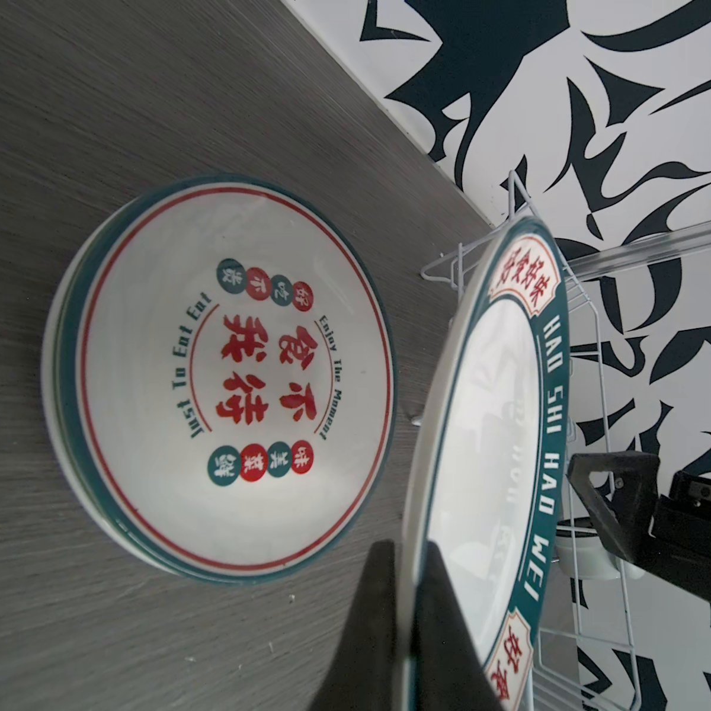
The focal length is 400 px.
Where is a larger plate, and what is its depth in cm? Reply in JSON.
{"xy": [218, 342], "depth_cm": 22.0}
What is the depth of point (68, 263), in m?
0.180
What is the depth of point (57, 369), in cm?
15.1
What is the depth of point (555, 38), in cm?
39.7
